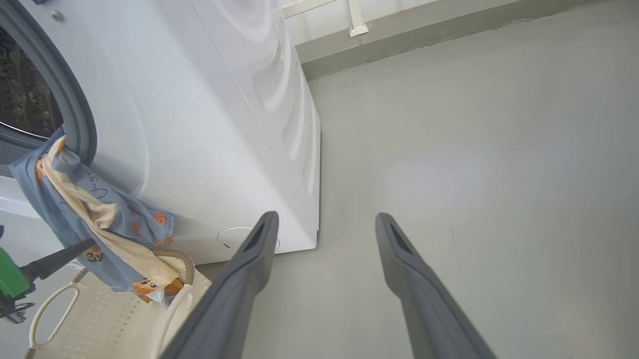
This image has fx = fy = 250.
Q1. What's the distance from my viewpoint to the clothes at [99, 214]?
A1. About 290 mm.

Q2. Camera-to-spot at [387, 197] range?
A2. Around 468 mm.

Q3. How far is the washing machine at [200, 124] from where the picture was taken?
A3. I'd say 234 mm.

